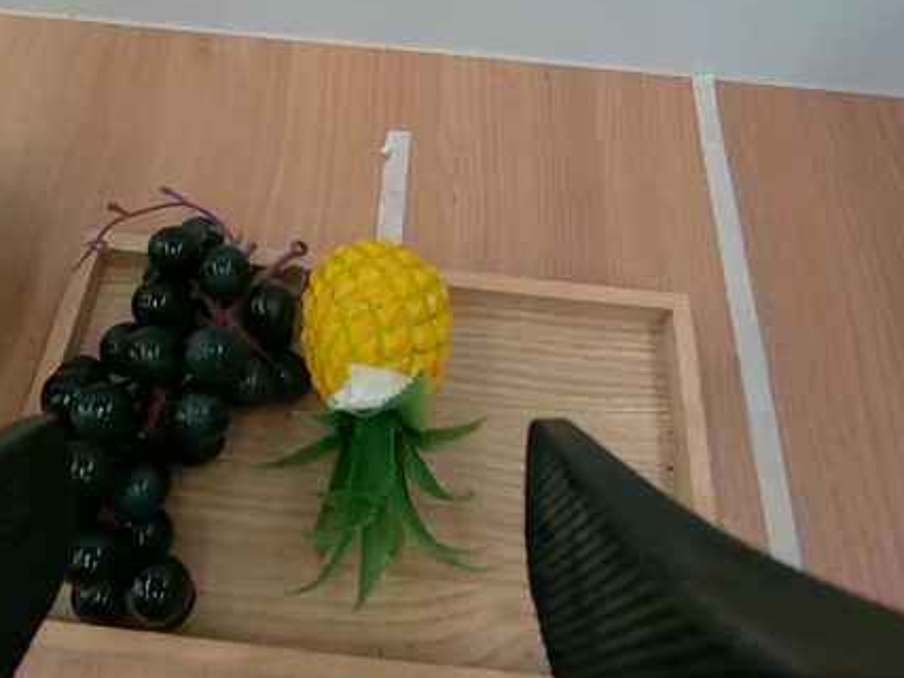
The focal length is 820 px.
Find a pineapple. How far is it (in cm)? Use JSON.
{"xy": [373, 320], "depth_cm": 29.0}
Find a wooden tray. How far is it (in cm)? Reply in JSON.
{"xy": [595, 371], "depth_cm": 34.7}
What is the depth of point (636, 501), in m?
0.088
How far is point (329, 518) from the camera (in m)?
0.295
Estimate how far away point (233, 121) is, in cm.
42.3
